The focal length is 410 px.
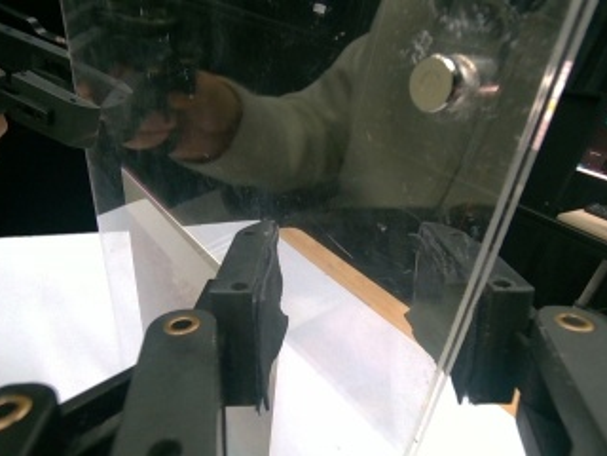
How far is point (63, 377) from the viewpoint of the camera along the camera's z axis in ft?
1.193

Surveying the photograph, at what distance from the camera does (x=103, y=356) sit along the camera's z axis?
0.397 meters

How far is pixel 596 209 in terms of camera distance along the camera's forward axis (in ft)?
4.379

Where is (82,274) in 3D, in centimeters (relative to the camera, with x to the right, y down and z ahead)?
(-26.4, 5.5, 49.7)

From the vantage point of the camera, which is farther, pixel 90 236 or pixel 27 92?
pixel 90 236

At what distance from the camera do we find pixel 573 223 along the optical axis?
3.827ft

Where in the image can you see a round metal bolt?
(439, 82)

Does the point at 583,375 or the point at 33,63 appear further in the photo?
the point at 33,63

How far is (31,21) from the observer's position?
0.827 feet

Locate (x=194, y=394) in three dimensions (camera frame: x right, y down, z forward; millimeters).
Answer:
(-14, 21, 52)

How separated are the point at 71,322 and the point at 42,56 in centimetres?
28.2

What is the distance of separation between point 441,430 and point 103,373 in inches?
13.19

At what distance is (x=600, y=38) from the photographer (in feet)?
5.679

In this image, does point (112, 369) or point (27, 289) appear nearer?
point (112, 369)

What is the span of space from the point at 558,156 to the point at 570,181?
114 mm

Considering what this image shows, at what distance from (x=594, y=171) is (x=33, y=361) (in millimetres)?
1739

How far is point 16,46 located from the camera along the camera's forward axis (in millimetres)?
236

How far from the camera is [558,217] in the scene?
47.07 inches
